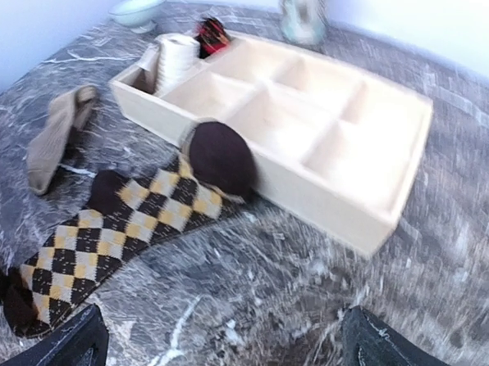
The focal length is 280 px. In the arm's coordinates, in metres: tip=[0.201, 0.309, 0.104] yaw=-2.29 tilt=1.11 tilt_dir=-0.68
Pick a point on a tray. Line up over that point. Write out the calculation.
Tray: at (335, 133)
Spot straight below the gripper: (238, 347)
Offset right in the picture ≈ 0.091 m
Offset up in the picture ≈ 0.161 m
Picture right, in the arm's axes = (cos(yaw), sin(yaw)) = (cos(-2.29), sin(-2.29)) = (-0.659, -0.752)
Picture up, in the arm's axes = (-sin(yaw), cos(yaw)) = (0.752, -0.659)
Move = offset right * picture right + offset up * picture up = 0.091 * (-0.659, -0.752) + 0.161 * (0.752, -0.659) = (0.061, -0.175) m
Goal = tip + move = (0.201, 0.309) + (0.061, -0.175) = (0.262, 0.134) m
Distance to move = sqrt(0.061^2 + (-0.175)^2) = 0.185 m
Already lined up (within 0.02 m)? 0.185 >= 0.02, so no
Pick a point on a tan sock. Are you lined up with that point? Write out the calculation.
Tan sock: at (70, 110)
Spot straight below the gripper: (238, 347)
Offset right in the picture ≈ -0.203 m
Offset up in the picture ≈ 0.249 m
Picture right, in the arm's axes = (cos(yaw), sin(yaw)) = (cos(-2.29), sin(-2.29)) = (-0.659, -0.752)
Picture up, in the arm's axes = (-sin(yaw), cos(yaw)) = (0.752, -0.659)
Move = offset right * picture right + offset up * picture up = -0.203 * (-0.659, -0.752) + 0.249 * (0.752, -0.659) = (0.321, -0.011) m
Goal = tip + move = (0.201, 0.309) + (0.321, -0.011) = (0.522, 0.298) m
Distance to move = sqrt(0.321^2 + (-0.011)^2) = 0.321 m
Lined up (within 0.02 m)? 0.321 >= 0.02, so no
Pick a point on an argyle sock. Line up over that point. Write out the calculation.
Argyle sock: at (130, 215)
Spot straight below the gripper: (238, 347)
Offset right in the picture ≈ -0.094 m
Offset up in the picture ≈ 0.109 m
Picture right, in the arm's axes = (cos(yaw), sin(yaw)) = (cos(-2.29), sin(-2.29)) = (-0.659, -0.752)
Picture up, in the arm's axes = (-sin(yaw), cos(yaw)) = (0.752, -0.659)
Move = offset right * picture right + offset up * picture up = -0.094 * (-0.659, -0.752) + 0.109 * (0.752, -0.659) = (0.144, -0.001) m
Goal = tip + move = (0.201, 0.309) + (0.144, -0.001) = (0.345, 0.308) m
Distance to move = sqrt(0.144^2 + (-0.001)^2) = 0.144 m
Already lined up (within 0.02 m)? 0.144 >= 0.02, so no
